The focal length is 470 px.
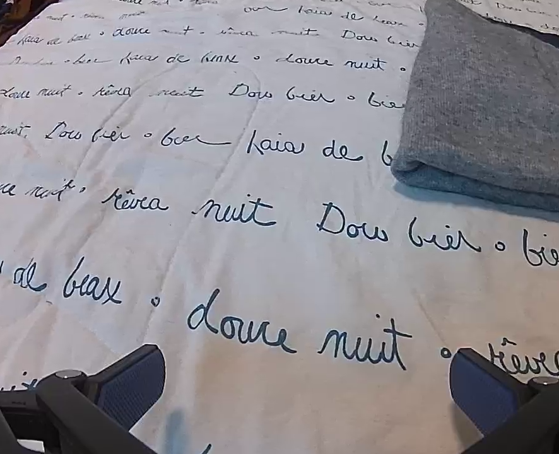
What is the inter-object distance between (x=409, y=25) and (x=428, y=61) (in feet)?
0.62

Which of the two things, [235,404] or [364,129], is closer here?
[235,404]

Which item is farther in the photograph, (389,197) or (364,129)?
(364,129)

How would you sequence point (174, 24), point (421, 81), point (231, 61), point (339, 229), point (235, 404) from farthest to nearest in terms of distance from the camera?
point (174, 24) > point (231, 61) > point (421, 81) > point (339, 229) > point (235, 404)

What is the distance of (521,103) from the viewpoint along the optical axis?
25.2 centimetres

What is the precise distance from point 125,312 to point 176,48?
30.7 cm

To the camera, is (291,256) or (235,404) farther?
(291,256)

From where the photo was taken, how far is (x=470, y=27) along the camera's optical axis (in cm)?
31.5

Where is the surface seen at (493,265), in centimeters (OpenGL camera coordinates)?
(9.7, -1.7, -19.7)

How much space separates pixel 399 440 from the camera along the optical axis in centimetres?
14.1

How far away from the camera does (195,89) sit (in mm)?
351

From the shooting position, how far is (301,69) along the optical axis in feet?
1.19

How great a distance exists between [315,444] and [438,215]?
0.426ft

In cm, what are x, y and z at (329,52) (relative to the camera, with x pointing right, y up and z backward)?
(4.2, 15.1, -38.7)

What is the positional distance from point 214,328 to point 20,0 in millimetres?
668

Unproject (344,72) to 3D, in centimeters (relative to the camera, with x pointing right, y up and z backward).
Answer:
(5.0, 12.2, -35.5)

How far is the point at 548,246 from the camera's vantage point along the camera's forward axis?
0.20 meters

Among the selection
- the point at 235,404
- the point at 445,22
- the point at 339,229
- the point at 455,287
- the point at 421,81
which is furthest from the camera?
the point at 445,22

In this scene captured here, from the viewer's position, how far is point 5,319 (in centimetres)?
19.0

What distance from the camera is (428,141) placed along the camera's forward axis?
22.7 centimetres

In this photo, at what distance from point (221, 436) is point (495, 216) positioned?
167 millimetres

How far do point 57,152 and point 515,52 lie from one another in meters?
0.33

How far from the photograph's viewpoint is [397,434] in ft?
0.47
